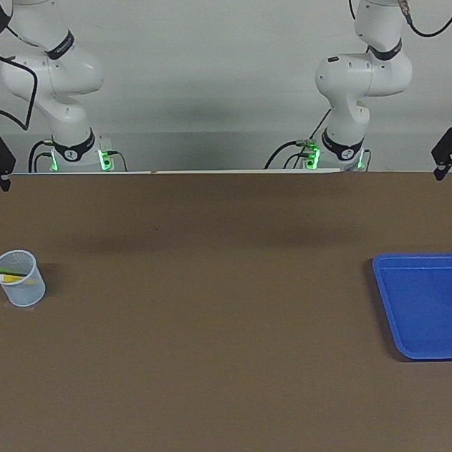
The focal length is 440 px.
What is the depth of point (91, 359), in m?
0.921
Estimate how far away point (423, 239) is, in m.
1.111
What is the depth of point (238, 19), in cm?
152.5
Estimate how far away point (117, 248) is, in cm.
108.8
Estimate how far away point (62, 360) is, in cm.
92.0
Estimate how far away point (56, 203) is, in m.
1.170
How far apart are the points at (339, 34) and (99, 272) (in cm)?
123.2
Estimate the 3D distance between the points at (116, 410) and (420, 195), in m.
0.957
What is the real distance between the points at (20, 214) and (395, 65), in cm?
102.7
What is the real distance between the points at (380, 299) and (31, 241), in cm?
84.9
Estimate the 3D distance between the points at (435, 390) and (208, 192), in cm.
71.6
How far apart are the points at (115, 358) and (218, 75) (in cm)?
121.5
